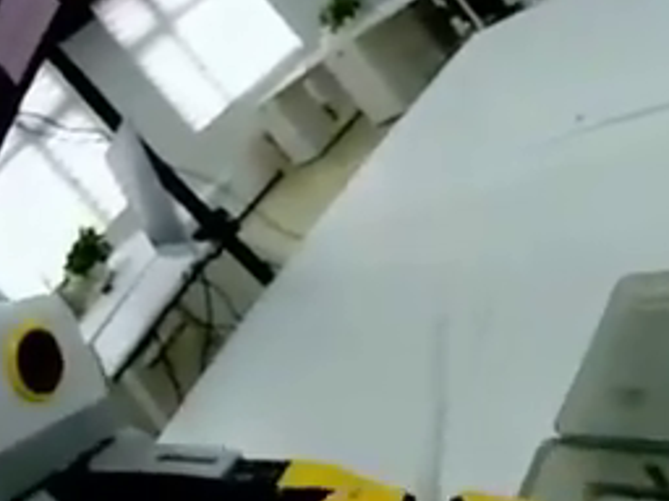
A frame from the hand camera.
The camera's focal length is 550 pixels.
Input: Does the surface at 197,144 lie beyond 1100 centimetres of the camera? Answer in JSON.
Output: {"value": false}
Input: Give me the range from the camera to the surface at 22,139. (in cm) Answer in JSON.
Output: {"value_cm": 433.7}
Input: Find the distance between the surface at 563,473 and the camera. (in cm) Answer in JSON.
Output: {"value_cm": 23.9}
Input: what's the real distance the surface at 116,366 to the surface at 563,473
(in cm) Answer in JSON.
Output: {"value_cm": 70.4}
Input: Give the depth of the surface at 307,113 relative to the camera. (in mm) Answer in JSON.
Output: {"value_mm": 4950}
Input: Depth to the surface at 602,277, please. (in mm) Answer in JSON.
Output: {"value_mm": 357}
